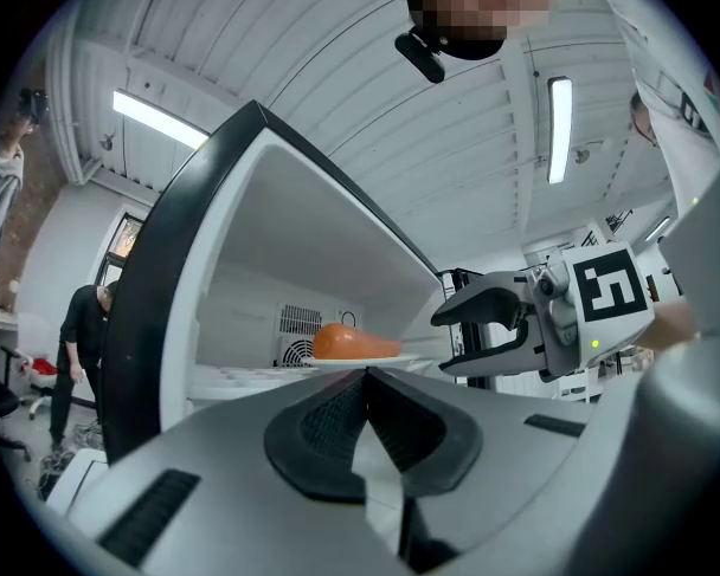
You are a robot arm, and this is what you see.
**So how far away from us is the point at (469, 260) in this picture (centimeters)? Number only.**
311.2

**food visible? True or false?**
True

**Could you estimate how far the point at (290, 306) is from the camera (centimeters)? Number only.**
29.4

